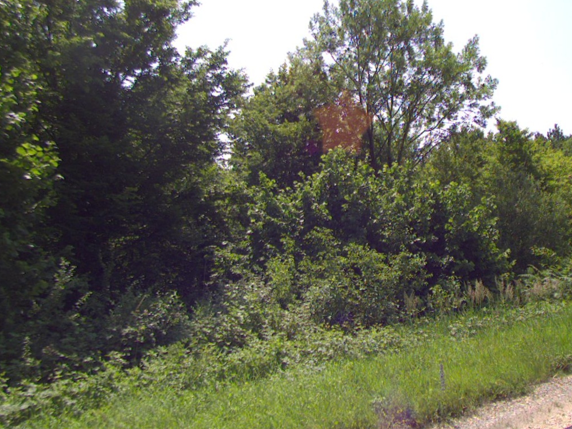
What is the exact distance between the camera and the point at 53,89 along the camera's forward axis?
11231 millimetres

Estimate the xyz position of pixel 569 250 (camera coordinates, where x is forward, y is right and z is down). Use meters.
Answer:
(17.59, 9.24, 1.11)

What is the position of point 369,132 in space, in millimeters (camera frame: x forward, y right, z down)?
(21615, 3271, -3040)

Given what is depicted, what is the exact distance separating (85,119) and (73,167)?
1129 millimetres

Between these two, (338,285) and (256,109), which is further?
(256,109)

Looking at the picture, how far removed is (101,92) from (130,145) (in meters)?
1.62

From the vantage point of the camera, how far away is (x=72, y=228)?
10.5 metres

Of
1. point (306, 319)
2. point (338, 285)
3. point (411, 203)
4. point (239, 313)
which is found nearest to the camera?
point (239, 313)

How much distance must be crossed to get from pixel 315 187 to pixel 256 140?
7.49m

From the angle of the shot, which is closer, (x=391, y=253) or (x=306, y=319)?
(x=306, y=319)

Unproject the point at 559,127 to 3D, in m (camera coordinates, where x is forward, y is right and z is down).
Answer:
(67.36, 33.98, -10.33)

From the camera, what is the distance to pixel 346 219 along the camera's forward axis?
13439 mm

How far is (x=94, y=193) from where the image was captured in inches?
440

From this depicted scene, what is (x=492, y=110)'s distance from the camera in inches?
885

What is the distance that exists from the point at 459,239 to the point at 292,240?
402 cm

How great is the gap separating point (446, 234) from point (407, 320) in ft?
12.3

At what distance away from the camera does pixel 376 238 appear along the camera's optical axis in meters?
13.0

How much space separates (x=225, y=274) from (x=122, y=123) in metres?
4.17

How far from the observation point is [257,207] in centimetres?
1496

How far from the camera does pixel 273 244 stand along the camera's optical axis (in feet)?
44.8

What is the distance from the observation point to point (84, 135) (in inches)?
427

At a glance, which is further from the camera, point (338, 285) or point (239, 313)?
point (338, 285)

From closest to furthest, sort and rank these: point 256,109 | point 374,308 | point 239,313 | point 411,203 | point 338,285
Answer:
point 239,313 → point 374,308 → point 338,285 → point 411,203 → point 256,109
